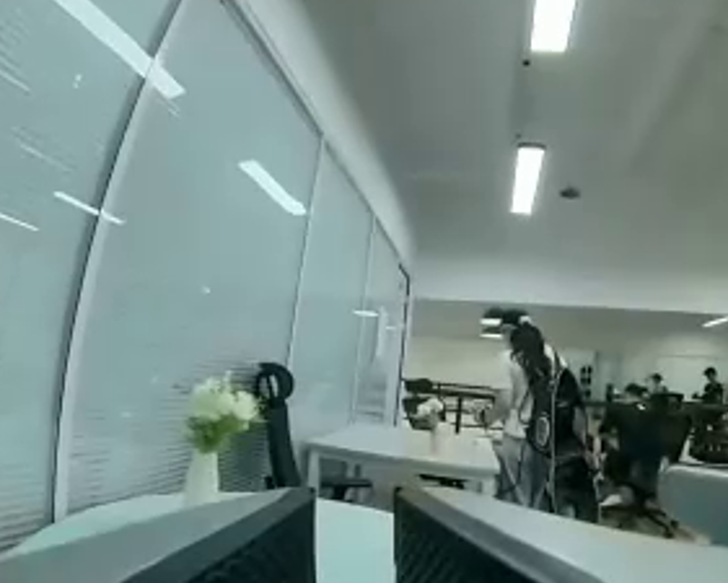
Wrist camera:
1. Identify whichever of point (392, 395) and point (234, 102) lies farther from the camera.
Point (392, 395).
2. Identify whichever of point (532, 120) and point (568, 164) lies farther from the camera.
Point (568, 164).
3. Identify whichever of point (610, 97) and point (418, 229) lies farther from the camera.
Point (418, 229).
4. How far into the scene is point (353, 454), counting from the camera, in metres?
1.87 meters.
